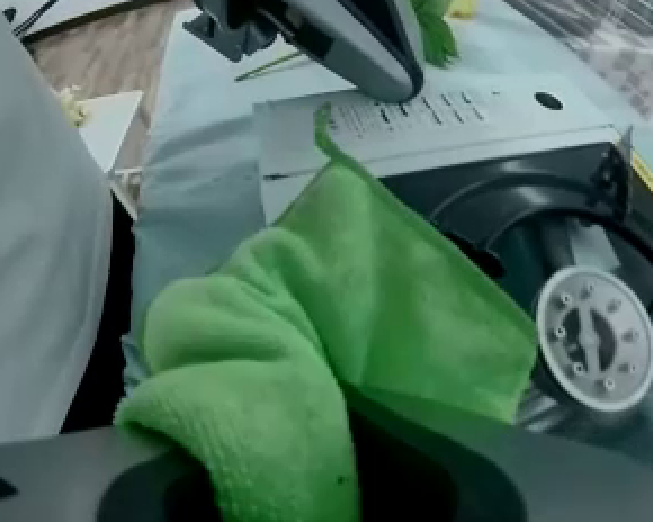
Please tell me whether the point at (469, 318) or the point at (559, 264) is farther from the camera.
the point at (559, 264)
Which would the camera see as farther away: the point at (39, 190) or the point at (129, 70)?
the point at (129, 70)
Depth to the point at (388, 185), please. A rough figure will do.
17 centimeters
